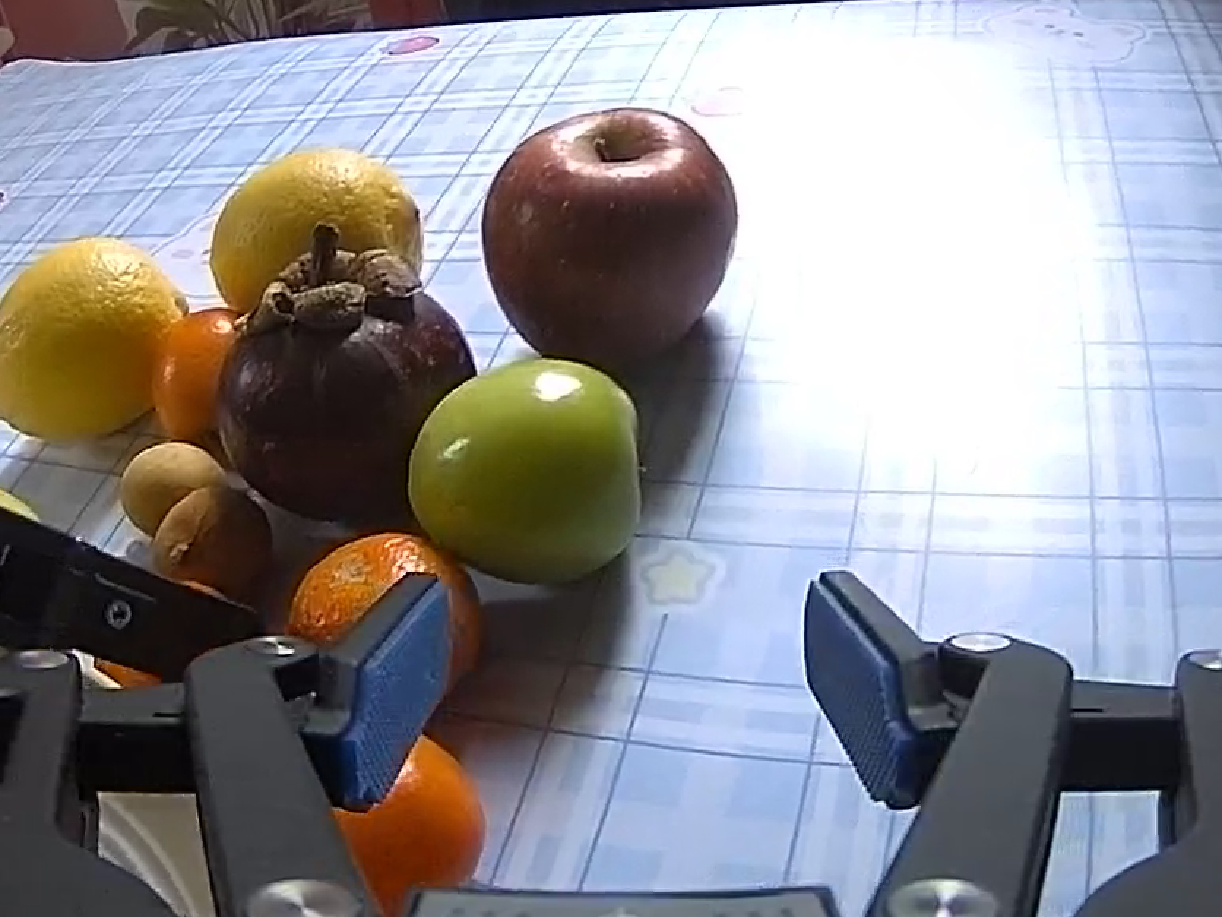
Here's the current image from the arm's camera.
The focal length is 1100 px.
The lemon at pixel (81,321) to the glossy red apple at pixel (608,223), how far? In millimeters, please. My estimate is 148 millimeters.
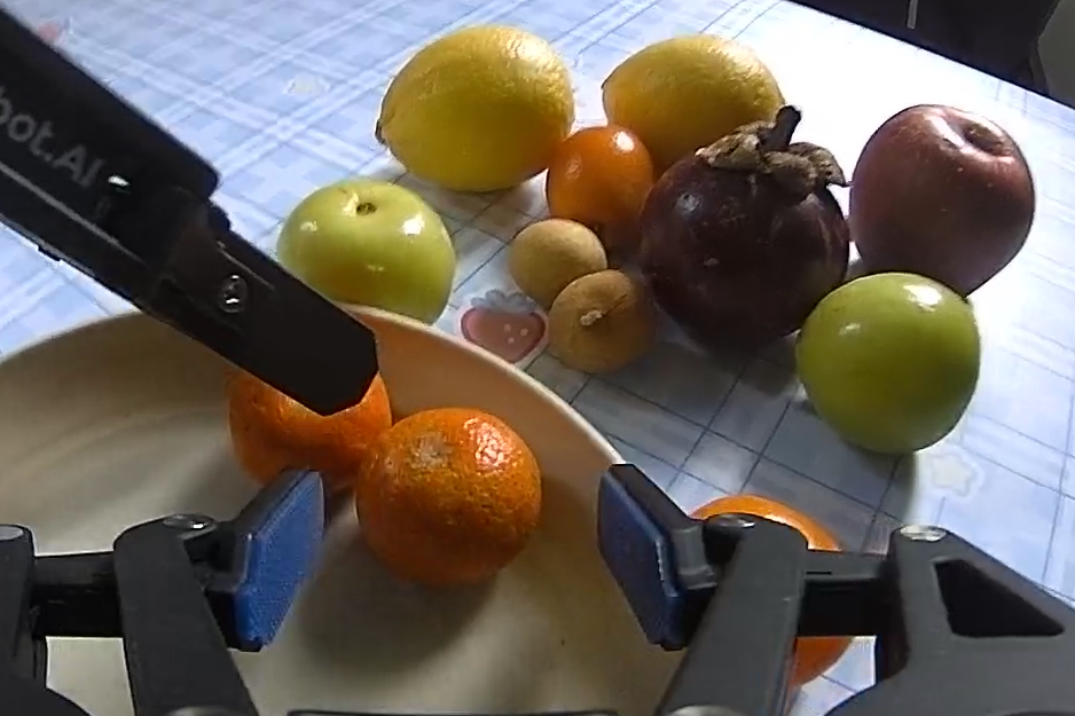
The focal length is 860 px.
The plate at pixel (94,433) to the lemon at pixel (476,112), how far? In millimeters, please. My estimate is 147 millimeters.
